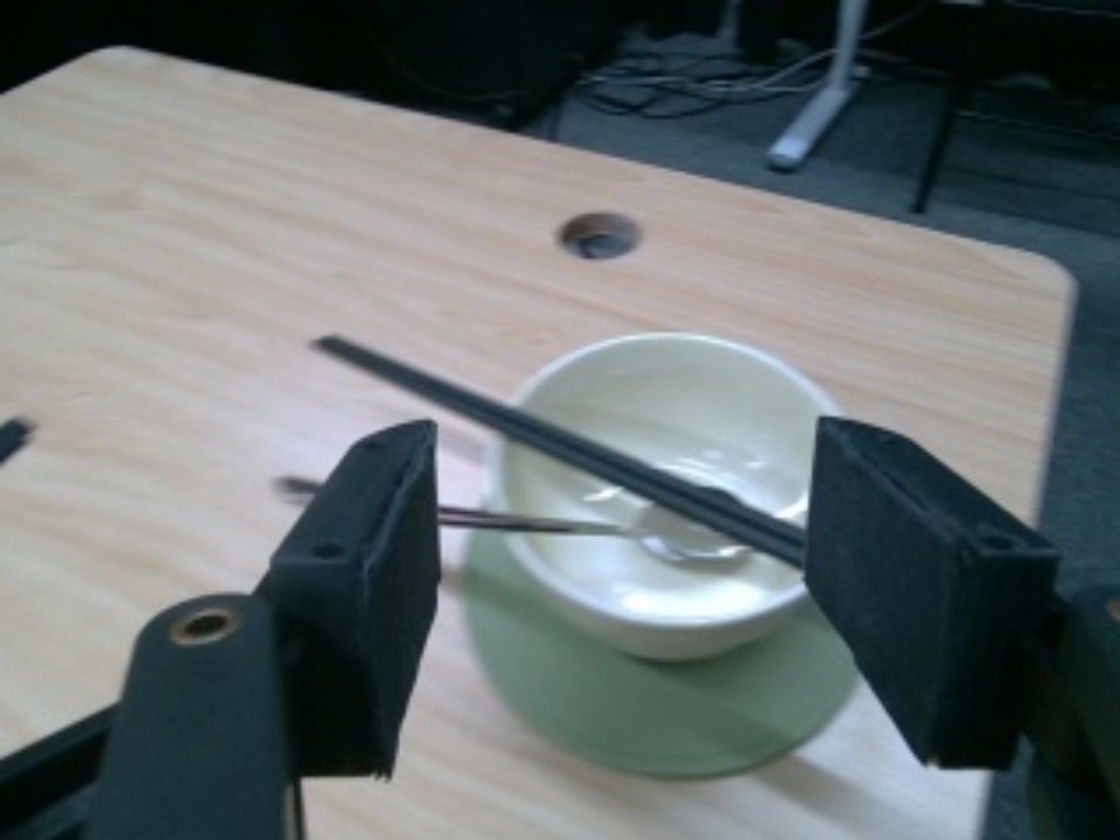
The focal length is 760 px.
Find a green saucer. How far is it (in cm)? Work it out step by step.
Pixel: (659, 719)
Opposite edges: (474, 634), (832, 714)
Size in pixels = sqrt((832 - 474)^2 + (714 - 634)^2) = 367 px
Physical size: about 13.0 cm
Depth = focal length * physical size / size in pixels = 760 * 13.0 / 367 = 26.9 cm
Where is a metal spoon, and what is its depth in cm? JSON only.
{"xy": [670, 537], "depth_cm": 28.6}
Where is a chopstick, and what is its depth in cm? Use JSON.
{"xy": [628, 467], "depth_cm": 28.3}
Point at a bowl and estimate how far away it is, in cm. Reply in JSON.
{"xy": [687, 400], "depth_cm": 29.9}
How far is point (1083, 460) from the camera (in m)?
1.111
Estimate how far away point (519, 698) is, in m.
0.269
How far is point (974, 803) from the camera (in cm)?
24.1
